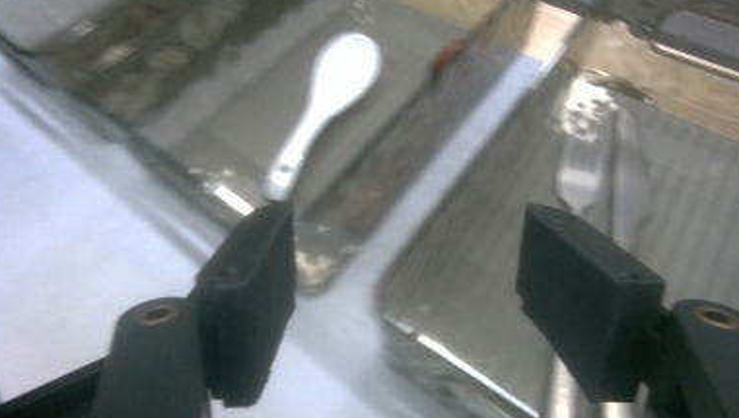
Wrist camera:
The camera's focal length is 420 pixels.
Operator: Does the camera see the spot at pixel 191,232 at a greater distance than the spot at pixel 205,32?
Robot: nope
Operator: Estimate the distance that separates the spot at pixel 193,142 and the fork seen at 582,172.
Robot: 254 millimetres
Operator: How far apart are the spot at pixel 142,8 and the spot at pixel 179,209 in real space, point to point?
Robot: 124 millimetres
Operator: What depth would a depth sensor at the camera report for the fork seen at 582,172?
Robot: 262 millimetres
